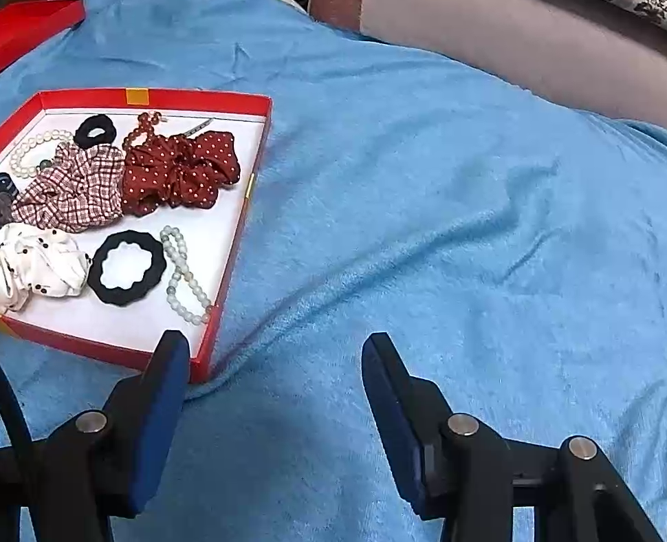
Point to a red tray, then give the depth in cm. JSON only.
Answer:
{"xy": [62, 345], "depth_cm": 20.9}

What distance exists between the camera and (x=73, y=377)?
0.206 metres

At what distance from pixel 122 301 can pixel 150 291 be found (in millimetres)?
20

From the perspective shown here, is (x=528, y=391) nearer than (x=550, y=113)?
Yes

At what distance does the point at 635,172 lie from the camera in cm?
43.7

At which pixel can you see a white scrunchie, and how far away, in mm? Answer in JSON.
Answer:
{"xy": [25, 266], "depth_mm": 198}

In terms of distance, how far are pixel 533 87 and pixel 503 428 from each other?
0.562 m

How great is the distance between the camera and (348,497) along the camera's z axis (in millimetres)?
195

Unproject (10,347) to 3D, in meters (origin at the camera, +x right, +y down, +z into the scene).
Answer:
(-0.199, 0.054, 0.205)

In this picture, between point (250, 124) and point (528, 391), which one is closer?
point (528, 391)

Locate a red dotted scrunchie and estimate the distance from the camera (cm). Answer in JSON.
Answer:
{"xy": [179, 170], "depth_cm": 28.3}

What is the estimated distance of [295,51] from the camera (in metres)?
0.501

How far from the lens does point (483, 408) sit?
0.237m

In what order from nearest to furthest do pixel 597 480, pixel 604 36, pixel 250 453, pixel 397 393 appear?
pixel 597 480
pixel 397 393
pixel 250 453
pixel 604 36

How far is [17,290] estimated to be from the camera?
197mm

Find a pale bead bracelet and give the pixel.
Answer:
[183,273]

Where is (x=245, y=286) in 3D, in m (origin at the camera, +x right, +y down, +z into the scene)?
(-0.056, 0.010, 0.269)

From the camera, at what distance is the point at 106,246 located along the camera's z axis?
0.257 metres

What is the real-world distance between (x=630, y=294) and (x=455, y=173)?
0.203 meters

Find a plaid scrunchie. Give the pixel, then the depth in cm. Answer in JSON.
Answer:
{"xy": [73, 190], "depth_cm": 26.1}

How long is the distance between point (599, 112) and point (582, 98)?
42 millimetres

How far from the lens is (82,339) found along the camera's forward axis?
0.205 metres
